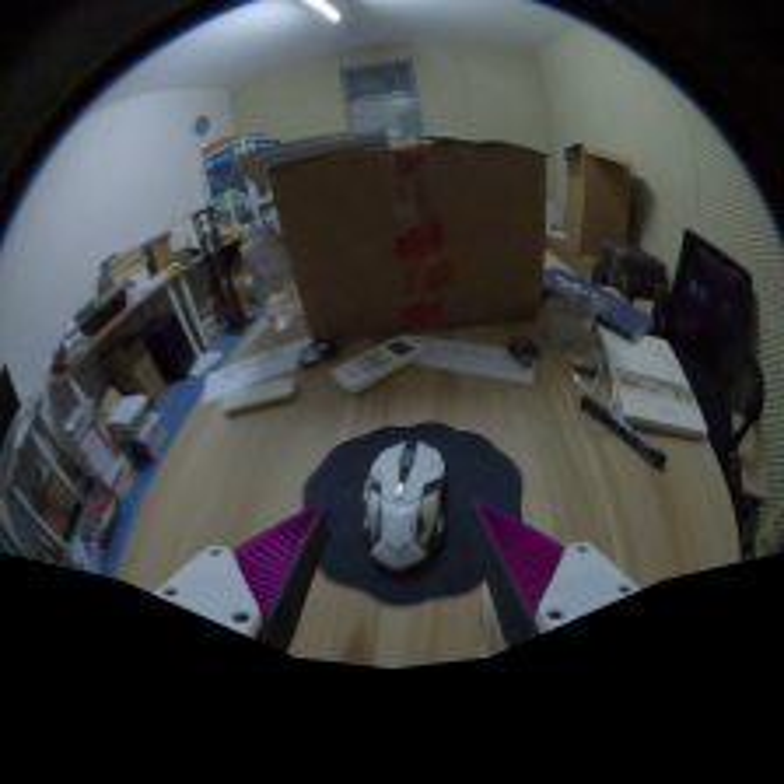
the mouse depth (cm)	24.8
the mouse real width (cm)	6.4
